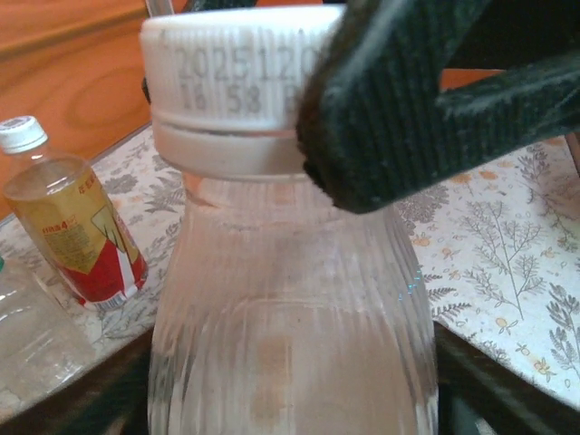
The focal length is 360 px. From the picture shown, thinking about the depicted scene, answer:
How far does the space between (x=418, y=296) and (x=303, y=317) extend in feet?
0.089

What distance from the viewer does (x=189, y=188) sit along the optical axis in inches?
2.68

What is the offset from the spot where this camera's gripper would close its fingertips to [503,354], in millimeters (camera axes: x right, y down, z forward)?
(164, 75, 178)

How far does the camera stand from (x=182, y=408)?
0.221 ft

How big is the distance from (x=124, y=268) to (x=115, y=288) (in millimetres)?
20

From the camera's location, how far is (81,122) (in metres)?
0.617

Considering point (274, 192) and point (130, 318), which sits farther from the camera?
point (130, 318)

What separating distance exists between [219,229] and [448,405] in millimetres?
63

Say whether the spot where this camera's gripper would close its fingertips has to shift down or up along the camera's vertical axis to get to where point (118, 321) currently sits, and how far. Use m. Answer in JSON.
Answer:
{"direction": "down", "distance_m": 0.067}

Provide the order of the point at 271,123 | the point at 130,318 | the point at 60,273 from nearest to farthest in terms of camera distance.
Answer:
the point at 271,123
the point at 60,273
the point at 130,318

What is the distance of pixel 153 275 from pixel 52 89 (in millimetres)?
401

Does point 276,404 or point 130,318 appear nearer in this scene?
point 276,404

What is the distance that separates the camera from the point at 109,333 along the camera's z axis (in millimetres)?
327

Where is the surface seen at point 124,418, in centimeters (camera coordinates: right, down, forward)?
(-3.2, 3.8, 6.7)

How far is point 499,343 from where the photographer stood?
0.923 ft

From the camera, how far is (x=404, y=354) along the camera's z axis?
69mm

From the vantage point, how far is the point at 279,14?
0.047 metres

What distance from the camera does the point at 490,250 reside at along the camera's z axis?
1.175 feet

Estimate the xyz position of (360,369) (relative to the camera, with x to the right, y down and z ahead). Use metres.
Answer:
(0.013, 0.029, 0.066)

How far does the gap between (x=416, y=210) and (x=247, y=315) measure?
387 mm

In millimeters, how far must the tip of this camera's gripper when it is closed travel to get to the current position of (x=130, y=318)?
295

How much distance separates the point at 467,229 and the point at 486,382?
1.186ft

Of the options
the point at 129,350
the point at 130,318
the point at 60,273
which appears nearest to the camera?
the point at 129,350

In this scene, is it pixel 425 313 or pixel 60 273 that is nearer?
pixel 425 313

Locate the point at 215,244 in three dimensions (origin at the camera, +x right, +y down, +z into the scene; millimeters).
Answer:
(-14, 5, 68)

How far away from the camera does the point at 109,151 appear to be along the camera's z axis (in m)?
0.628

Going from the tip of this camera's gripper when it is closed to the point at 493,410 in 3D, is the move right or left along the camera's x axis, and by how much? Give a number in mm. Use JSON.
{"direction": "right", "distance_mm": 32}
